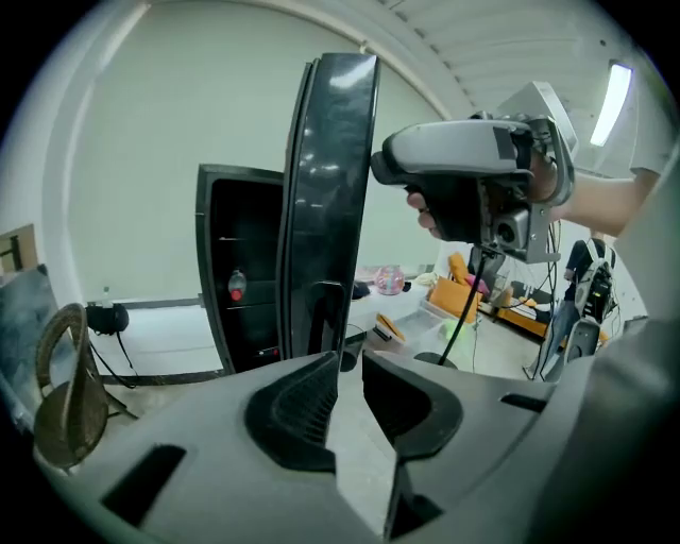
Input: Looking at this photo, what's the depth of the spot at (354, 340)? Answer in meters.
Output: 1.164 m.
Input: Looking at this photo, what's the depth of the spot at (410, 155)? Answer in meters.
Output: 0.081 m.
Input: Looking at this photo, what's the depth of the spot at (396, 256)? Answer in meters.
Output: 1.619 m.
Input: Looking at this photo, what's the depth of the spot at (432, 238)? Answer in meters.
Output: 1.913 m.
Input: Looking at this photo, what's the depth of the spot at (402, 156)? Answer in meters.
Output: 0.083 m.
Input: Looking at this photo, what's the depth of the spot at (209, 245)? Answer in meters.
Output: 0.293 m.
